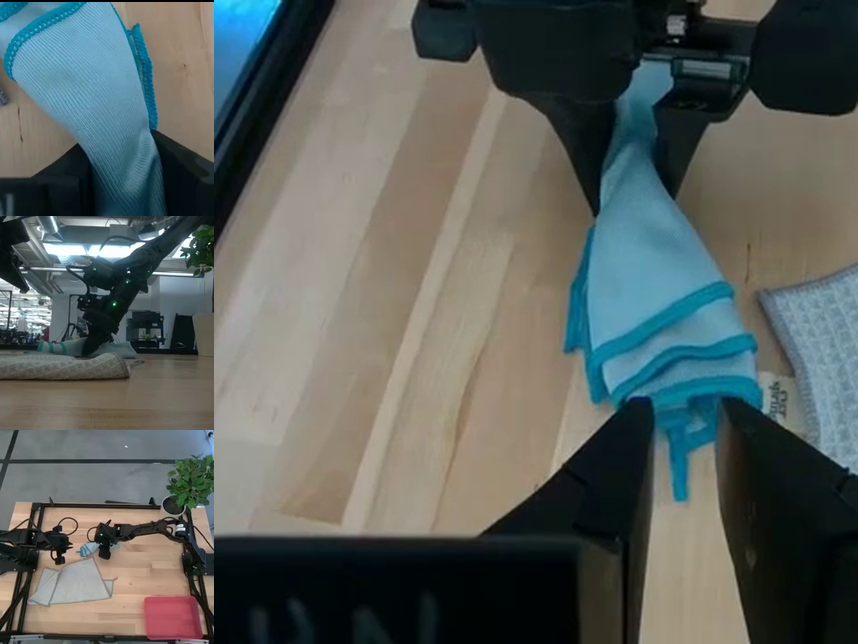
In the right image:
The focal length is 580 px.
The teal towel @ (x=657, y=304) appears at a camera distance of 8.9in.
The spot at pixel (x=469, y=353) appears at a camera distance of 11.4in.
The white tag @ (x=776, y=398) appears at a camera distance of 9.1in.
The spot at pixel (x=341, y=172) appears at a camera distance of 14.5in.
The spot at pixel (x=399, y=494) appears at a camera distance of 10.8in.
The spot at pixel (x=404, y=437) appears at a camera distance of 11.2in.
